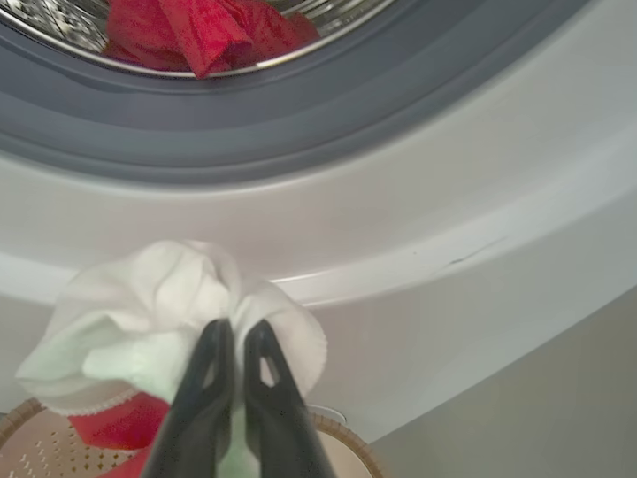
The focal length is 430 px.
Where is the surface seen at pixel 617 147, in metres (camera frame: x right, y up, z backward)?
(0.130, 0.039, -0.216)

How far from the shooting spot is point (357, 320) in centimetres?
27.4

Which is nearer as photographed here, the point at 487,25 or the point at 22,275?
the point at 487,25

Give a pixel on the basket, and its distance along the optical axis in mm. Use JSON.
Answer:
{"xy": [356, 452], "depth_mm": 329}

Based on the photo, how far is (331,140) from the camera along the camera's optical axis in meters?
0.202

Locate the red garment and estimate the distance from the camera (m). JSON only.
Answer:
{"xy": [192, 15], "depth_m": 0.216}

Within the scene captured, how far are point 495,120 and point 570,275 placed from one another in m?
0.108

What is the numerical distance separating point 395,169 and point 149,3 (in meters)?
0.148

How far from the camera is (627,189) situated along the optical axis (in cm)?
22.0

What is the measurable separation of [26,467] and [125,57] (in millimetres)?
312

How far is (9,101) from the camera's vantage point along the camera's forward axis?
0.191 m

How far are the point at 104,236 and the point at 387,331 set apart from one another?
0.184 metres

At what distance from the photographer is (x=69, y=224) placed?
0.216 metres

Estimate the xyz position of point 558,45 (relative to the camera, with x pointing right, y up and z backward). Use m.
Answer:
(0.091, 0.074, -0.190)

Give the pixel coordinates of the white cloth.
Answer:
[148, 306]

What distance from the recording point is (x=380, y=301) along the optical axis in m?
0.261

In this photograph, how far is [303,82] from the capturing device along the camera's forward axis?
0.709ft

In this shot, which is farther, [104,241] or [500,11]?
[104,241]

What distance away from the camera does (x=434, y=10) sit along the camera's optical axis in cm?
18.7
